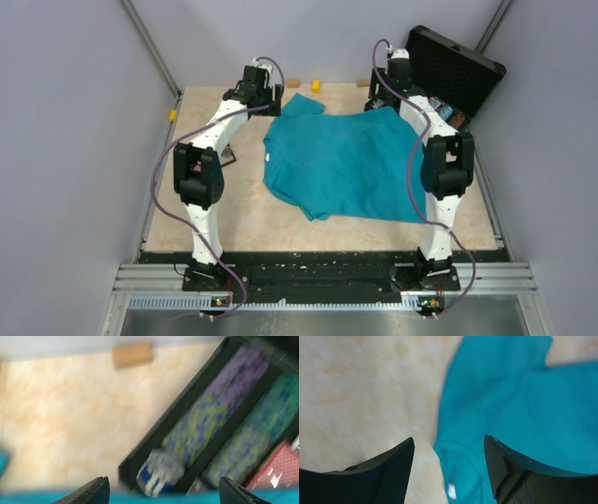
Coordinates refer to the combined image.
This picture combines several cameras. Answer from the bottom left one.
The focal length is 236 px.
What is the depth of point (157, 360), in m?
0.310
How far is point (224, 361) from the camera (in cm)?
25.0
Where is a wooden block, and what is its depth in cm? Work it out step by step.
Location: (132, 354)
Edges: (112, 358), (151, 351)
Size in the image = √((151 − 112)² + (358 − 351)²) = 40 px
Physical size ≈ 5.1 cm
Distance = focal length × physical size ÷ size in the image = 236 × 5.1 ÷ 40 = 30.1 cm
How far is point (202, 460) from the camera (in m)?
0.232
